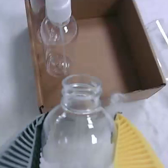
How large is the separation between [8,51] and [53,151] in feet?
0.797

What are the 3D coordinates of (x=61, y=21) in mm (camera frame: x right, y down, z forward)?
(-24, -66, 204)

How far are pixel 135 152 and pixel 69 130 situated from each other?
0.036m

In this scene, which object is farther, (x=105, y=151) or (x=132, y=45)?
(x=132, y=45)

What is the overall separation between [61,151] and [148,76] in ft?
0.683

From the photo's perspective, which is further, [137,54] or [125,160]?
[137,54]

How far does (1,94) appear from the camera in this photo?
265 millimetres

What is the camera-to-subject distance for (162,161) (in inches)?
9.68

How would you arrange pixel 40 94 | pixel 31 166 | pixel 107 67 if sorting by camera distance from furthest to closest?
pixel 107 67 → pixel 40 94 → pixel 31 166

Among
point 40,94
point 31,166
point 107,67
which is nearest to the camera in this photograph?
point 31,166

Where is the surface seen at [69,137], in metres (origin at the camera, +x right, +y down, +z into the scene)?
(-0.008, 0.030, 0.107)

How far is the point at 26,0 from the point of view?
285mm

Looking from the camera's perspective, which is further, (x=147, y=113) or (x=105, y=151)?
(x=147, y=113)

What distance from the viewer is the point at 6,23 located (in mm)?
333

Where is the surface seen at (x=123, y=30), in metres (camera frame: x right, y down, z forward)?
(0.068, -0.093, 0.342)

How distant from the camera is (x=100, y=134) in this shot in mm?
110

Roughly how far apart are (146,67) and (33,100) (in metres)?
0.170

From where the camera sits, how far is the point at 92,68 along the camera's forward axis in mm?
312

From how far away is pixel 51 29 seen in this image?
213 millimetres

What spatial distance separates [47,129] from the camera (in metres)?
0.113

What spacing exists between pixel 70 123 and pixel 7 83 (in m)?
0.196

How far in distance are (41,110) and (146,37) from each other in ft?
0.584

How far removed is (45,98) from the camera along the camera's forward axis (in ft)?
0.904
